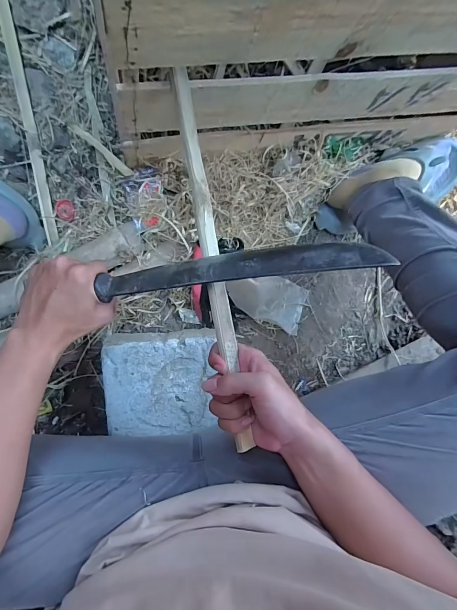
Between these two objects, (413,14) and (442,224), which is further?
(442,224)

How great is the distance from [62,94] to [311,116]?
0.409 m

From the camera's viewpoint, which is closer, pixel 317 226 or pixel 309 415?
pixel 309 415

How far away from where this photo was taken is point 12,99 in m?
0.549

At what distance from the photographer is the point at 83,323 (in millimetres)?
343

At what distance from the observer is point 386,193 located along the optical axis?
0.539m

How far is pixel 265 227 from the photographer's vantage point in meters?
0.593

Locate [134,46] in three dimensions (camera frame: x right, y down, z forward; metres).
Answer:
(-0.088, -0.232, 0.311)

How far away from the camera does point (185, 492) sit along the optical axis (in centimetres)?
32.4

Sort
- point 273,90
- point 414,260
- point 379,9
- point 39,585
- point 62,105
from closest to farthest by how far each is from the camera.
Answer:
1. point 39,585
2. point 379,9
3. point 273,90
4. point 414,260
5. point 62,105

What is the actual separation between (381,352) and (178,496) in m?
0.518

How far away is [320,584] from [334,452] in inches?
4.18

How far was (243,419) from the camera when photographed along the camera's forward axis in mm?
321

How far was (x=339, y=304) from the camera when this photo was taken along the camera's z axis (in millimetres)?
667

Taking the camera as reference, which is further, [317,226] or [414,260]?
[317,226]

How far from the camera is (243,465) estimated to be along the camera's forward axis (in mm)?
341

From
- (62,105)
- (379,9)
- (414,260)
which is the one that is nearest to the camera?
(379,9)

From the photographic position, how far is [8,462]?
10.40 inches

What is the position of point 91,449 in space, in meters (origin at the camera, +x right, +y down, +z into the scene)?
(-0.165, 0.174, 0.356)

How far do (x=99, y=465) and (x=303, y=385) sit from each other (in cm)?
42.2

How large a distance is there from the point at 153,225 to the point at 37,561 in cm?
46.7

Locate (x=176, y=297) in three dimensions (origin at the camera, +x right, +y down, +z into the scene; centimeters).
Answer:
(-9.6, -0.9, 57.2)

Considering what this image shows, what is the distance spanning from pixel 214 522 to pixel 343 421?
0.172 m
